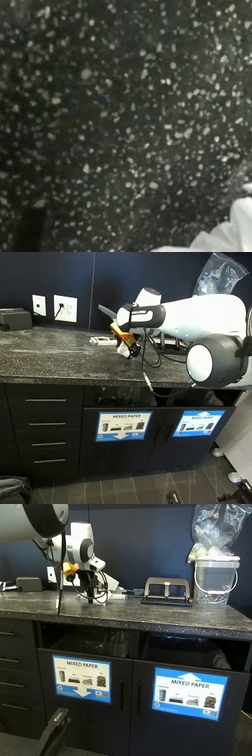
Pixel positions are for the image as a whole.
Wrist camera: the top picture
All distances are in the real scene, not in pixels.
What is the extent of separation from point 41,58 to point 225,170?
89 millimetres

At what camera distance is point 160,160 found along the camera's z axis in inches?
7.53

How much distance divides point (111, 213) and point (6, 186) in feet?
0.140

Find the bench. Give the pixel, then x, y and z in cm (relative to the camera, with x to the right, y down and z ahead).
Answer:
(61,73), at (-2.0, -1.6, 16.2)

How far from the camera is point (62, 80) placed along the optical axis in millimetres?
163

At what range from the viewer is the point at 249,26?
185 mm

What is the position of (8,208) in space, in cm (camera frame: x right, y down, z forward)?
(-4.0, 2.8, 17.2)

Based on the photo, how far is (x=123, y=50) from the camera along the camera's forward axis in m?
0.168

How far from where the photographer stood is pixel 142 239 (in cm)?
20.2

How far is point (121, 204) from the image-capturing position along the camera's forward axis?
19.2 cm

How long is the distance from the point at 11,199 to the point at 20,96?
3.6 cm

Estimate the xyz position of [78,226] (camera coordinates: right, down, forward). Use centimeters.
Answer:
(-1.7, 3.7, 18.8)

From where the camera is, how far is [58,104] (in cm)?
16.6

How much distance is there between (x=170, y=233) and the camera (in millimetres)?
208

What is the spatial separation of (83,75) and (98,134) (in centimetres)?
2.2
